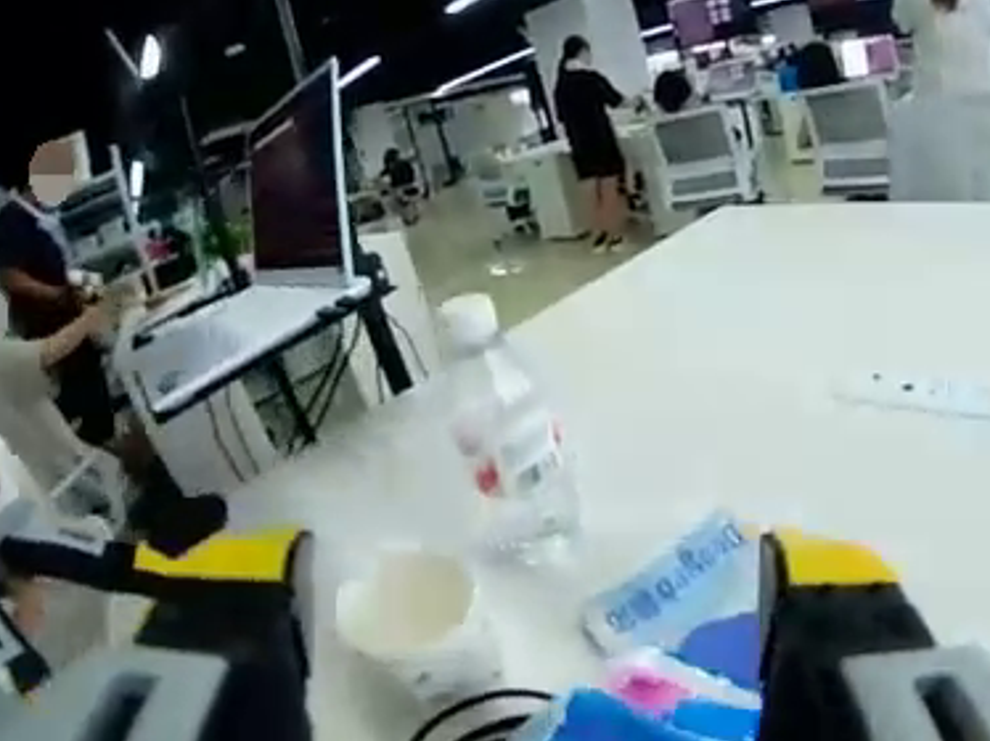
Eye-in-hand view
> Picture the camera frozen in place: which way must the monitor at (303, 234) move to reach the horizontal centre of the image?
right
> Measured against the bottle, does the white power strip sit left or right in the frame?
right
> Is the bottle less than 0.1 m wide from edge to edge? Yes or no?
Yes.
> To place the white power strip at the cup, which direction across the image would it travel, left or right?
left
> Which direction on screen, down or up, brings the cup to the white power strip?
up
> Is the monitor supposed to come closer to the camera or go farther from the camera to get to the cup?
closer
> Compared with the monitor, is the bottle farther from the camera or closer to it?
closer
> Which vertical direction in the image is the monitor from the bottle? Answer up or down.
up
